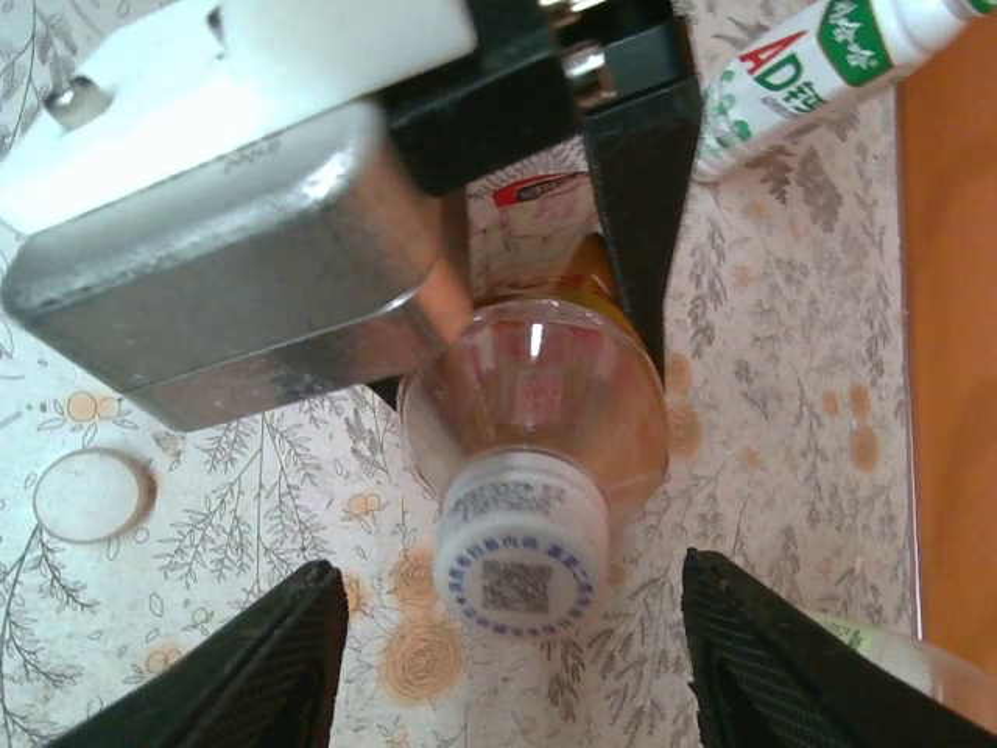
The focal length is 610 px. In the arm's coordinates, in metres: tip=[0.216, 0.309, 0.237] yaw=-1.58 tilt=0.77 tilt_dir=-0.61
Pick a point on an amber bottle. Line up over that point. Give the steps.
Amber bottle: pixel (538, 398)
Going straight down, the gripper lands at: (511, 582)
Error right in the image ≈ 0.015 m
Error up in the image ≈ 0.031 m
Image right, in the arm's axes = (cos(yaw), sin(yaw)) = (cos(-1.58), sin(-1.58)) = (-0.009, -1.000)
Image up, in the arm's axes = (-sin(yaw), cos(yaw)) = (1.000, -0.009)
Move = error right × image right + error up × image up = 0.015 × (-0.009, -1.000) + 0.031 × (1.000, -0.009) = (0.031, -0.015) m
New position = tip + move = (0.216, 0.309) + (0.031, -0.015) = (0.247, 0.294) m
Length of the move = √(0.031² + (-0.015)²) = 0.034 m
Lined up before the move (within 0.02 m)? 0.034 ≥ 0.02, so no
